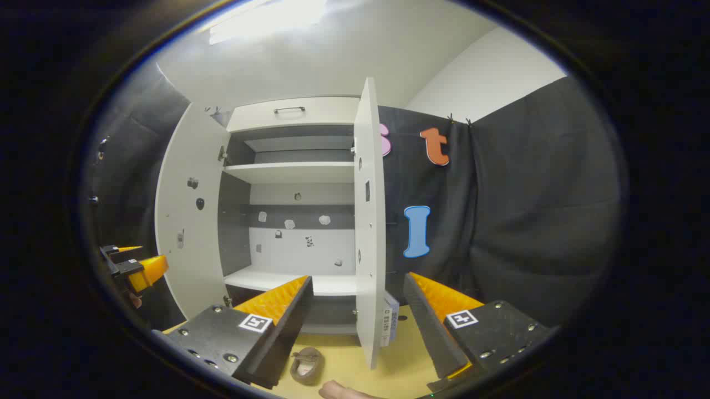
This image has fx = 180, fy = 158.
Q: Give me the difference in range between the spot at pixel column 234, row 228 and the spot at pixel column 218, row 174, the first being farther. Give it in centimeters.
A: Around 13.1 cm
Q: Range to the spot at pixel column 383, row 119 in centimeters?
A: Around 93.0 cm
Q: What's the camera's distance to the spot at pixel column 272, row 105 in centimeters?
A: Around 52.5 cm
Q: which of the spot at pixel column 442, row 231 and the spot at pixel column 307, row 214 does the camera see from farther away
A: The spot at pixel column 442, row 231
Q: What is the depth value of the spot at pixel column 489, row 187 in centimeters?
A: Around 86.4 cm
